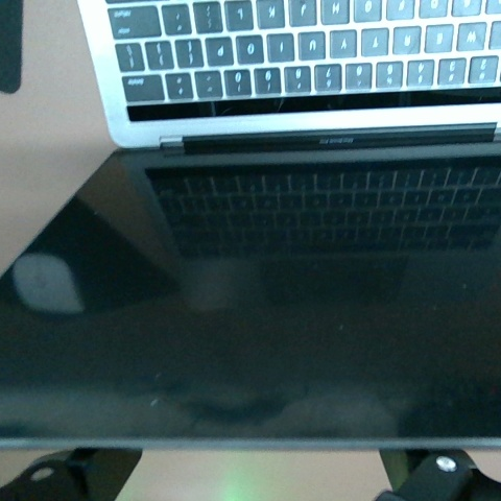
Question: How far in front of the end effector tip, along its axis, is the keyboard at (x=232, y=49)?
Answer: 0.098 meters.

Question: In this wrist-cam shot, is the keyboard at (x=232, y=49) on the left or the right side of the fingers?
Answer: Left.

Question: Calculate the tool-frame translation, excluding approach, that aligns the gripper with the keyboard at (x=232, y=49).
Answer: Left 0.023 meters, up 0.180 meters.

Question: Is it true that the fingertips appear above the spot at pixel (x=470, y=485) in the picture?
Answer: Yes.

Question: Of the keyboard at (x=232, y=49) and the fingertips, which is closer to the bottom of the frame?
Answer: The fingertips.

